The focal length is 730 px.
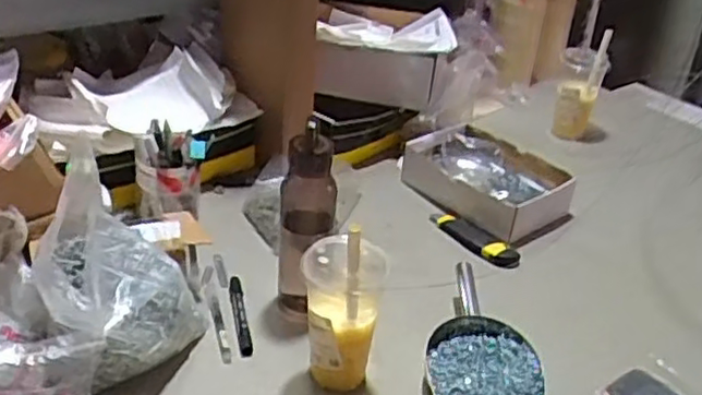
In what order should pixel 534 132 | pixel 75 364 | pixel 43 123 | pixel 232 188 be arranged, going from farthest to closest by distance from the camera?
pixel 534 132, pixel 232 188, pixel 43 123, pixel 75 364

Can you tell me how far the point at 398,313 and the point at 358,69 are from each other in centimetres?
45.2

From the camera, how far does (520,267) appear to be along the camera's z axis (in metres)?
1.04

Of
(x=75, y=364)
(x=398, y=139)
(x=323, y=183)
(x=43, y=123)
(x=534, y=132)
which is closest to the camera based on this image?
(x=75, y=364)

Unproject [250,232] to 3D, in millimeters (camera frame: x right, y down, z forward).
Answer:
(-145, 51, 1049)

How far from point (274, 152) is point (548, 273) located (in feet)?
1.55

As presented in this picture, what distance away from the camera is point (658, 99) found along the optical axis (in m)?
1.94

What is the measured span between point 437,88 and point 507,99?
0.31 meters

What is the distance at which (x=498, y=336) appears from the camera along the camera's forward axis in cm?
84.9

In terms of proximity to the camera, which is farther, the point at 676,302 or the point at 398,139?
the point at 398,139

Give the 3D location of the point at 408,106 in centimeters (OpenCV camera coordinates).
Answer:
(9.9, -15.7, 126.2)

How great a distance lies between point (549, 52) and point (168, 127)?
2.926ft

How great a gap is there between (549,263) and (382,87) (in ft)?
1.31

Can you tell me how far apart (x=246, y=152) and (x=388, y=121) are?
256 millimetres

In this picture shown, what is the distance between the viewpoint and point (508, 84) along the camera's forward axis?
58.98 inches

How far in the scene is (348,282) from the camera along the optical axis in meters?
0.73

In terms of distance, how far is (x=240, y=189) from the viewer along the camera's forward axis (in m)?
1.13

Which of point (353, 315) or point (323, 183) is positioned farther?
point (323, 183)

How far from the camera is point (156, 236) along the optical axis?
87.4cm

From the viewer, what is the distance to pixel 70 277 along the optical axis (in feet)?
2.48

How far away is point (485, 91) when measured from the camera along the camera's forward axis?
142.7cm

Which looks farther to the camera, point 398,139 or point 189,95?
point 398,139

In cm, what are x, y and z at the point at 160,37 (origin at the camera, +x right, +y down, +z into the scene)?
(-32.7, -27.5, 125.6)
